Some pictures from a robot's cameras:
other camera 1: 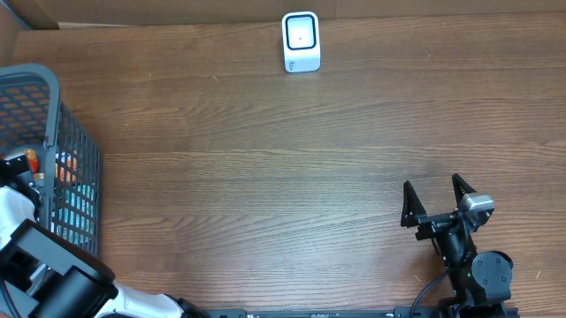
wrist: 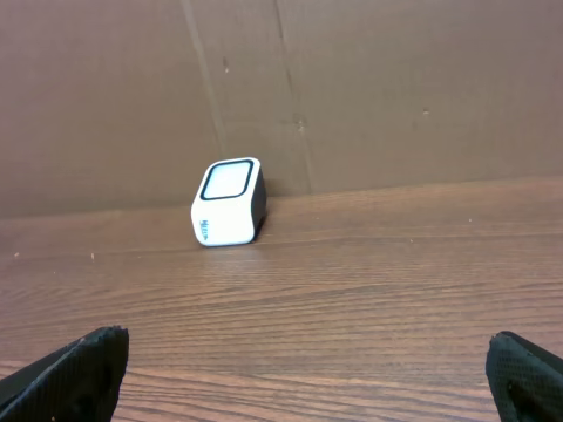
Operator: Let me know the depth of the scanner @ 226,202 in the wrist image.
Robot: 53.0 centimetres.
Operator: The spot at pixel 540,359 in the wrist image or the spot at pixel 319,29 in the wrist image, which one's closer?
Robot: The spot at pixel 540,359 in the wrist image.
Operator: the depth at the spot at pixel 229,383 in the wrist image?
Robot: 32.4 centimetres.
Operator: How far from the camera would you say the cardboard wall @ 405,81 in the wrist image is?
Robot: 53.8 centimetres.
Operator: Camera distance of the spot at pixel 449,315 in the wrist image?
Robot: 33.5 centimetres.
